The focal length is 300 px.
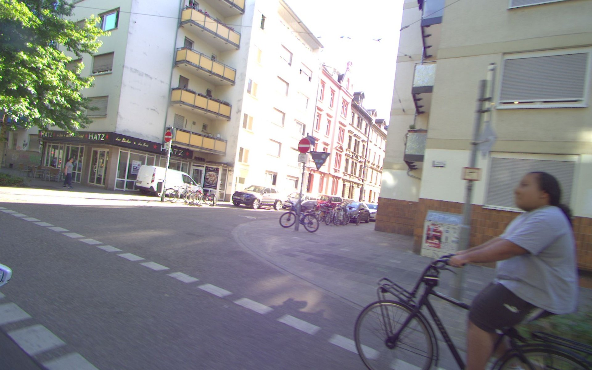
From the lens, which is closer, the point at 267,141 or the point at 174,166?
the point at 174,166

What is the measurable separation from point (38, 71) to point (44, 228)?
1315 cm

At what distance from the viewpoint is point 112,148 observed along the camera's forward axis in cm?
1862

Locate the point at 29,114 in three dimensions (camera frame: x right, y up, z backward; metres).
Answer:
(-12.15, 3.44, -13.82)

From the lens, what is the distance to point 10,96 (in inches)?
551

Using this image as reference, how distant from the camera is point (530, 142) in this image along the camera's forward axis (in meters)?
8.28

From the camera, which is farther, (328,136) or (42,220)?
(328,136)

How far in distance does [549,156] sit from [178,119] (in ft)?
70.7

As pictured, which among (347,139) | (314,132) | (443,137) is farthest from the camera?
(347,139)

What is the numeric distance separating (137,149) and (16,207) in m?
11.5

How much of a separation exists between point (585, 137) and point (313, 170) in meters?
27.7

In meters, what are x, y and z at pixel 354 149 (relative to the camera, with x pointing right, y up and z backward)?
(8.48, 6.36, -45.37)

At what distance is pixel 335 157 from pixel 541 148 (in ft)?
105

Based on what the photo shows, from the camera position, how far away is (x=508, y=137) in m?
8.54

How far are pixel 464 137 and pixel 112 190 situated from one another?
755 inches

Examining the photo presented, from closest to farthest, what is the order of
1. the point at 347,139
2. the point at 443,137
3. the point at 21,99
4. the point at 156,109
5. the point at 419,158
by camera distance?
1. the point at 443,137
2. the point at 419,158
3. the point at 21,99
4. the point at 156,109
5. the point at 347,139

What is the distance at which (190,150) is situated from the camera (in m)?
23.4

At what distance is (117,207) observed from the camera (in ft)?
40.5

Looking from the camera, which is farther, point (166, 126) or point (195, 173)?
point (195, 173)

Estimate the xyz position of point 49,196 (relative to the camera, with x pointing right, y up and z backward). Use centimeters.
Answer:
(-1065, -12, -1305)

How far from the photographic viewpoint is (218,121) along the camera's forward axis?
24.7 metres

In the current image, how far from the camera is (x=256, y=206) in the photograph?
20.7 metres

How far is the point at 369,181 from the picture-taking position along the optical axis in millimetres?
53256
